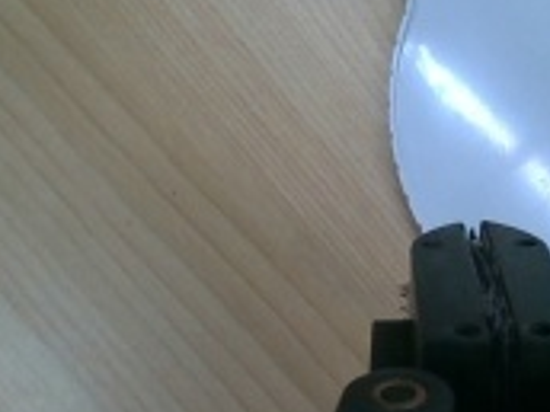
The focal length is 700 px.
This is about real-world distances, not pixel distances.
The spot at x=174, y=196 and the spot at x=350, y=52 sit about 8 cm from each other.
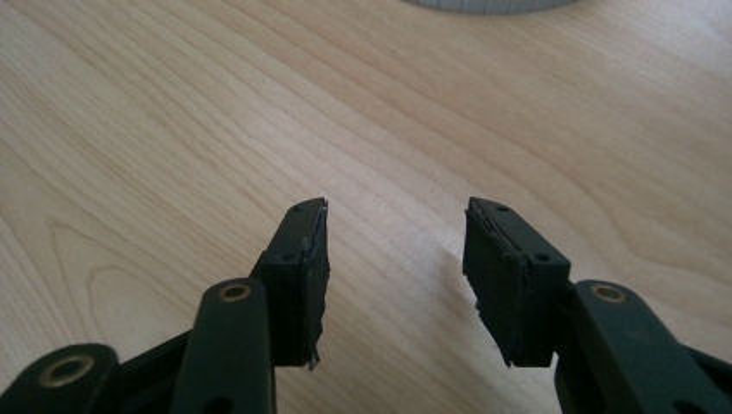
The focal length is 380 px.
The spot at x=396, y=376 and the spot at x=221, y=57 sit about 15 cm from each other.
